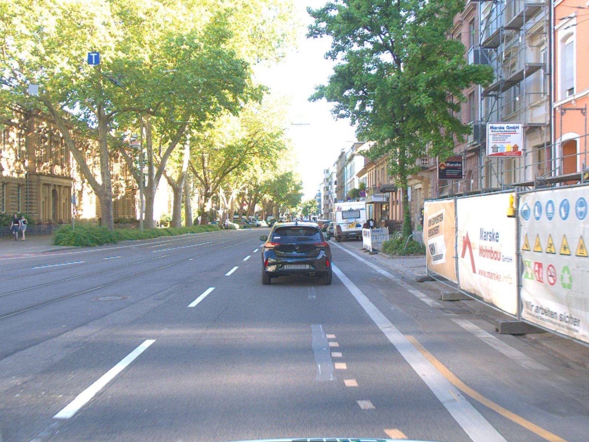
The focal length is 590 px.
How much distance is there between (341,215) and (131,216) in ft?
143

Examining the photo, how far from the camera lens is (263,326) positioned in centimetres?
880

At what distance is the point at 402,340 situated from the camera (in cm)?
770

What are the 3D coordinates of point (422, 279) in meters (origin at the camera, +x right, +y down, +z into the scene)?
(3.33, 1.45, 15.40)

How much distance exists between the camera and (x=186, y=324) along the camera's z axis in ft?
29.3

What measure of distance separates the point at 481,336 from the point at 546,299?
999 mm

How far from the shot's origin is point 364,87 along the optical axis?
24.1 metres

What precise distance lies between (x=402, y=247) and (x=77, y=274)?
1321cm

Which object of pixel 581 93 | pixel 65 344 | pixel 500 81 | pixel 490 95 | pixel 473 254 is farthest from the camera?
pixel 490 95

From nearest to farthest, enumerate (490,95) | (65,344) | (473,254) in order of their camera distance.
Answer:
(65,344), (473,254), (490,95)

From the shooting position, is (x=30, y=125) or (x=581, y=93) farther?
(x=30, y=125)

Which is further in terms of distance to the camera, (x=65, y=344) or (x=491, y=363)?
(x=65, y=344)

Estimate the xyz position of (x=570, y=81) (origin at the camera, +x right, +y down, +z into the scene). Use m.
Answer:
(9.34, -4.48, 19.89)

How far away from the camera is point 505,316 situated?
9.78 m

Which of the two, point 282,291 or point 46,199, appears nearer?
point 282,291

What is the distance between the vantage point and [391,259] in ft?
76.2

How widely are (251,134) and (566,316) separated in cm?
6776

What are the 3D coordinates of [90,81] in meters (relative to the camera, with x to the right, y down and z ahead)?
(-12.14, -7.90, 35.68)

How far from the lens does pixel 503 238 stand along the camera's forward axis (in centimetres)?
922

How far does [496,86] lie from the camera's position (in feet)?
79.0

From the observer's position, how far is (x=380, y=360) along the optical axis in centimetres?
668

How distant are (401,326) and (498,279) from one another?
1844 mm

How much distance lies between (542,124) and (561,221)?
576 inches
